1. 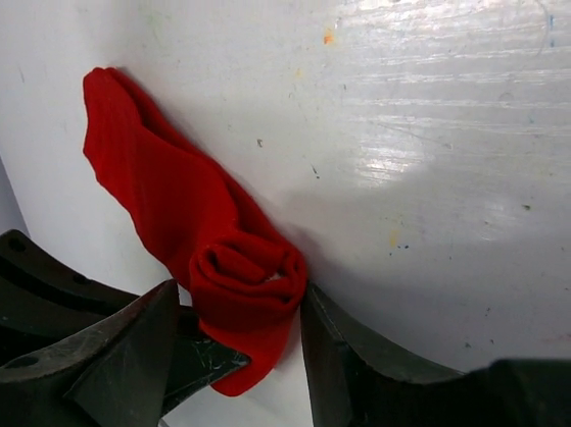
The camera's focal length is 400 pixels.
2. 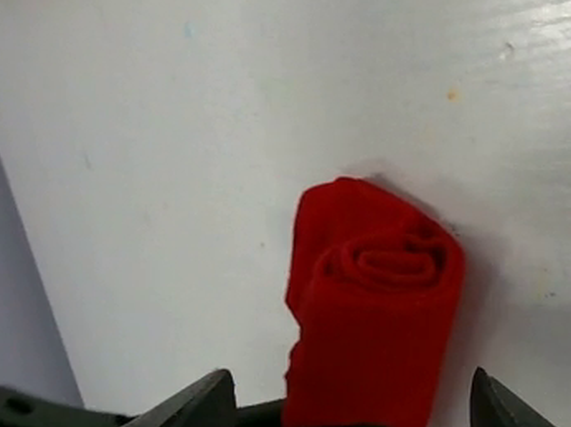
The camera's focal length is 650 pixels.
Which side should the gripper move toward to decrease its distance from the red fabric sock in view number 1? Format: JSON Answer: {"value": "left"}
